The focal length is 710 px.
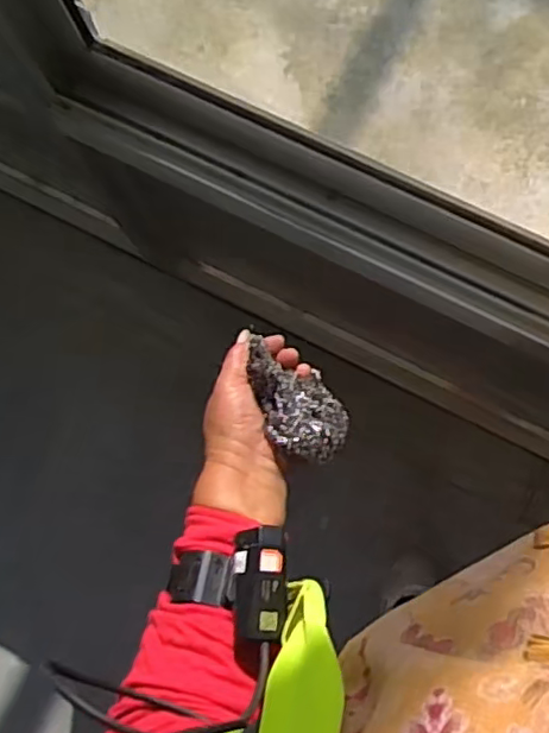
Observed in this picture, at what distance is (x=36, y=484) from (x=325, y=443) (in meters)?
1.13

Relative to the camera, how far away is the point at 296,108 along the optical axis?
4.857 feet

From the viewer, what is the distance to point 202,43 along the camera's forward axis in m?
1.49

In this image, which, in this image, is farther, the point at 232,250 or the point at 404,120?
the point at 404,120

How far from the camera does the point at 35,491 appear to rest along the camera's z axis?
148.3 cm

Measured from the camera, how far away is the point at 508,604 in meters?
0.28

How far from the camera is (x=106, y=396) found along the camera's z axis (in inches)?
63.85

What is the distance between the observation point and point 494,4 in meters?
1.45

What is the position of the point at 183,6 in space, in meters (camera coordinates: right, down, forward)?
(-0.187, -0.743, 1.505)

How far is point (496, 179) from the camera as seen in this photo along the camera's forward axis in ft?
4.59

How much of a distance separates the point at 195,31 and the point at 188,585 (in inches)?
52.47

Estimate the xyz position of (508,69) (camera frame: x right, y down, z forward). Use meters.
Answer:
(0.473, -0.601, 1.450)

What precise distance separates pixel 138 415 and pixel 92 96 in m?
0.95

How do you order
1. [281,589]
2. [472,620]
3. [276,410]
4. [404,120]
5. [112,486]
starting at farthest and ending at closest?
[112,486] → [404,120] → [276,410] → [281,589] → [472,620]

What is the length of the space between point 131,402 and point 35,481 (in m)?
0.28

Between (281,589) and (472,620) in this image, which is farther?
(281,589)

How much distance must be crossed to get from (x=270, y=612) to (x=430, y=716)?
22.7 centimetres

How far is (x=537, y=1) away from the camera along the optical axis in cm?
146.0

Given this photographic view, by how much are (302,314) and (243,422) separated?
2.792 feet

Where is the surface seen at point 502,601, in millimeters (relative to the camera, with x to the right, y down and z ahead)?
(92, 95, 280)

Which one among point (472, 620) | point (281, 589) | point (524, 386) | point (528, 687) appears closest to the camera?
point (528, 687)

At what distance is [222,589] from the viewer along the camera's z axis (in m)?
0.45

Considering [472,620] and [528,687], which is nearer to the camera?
[528,687]
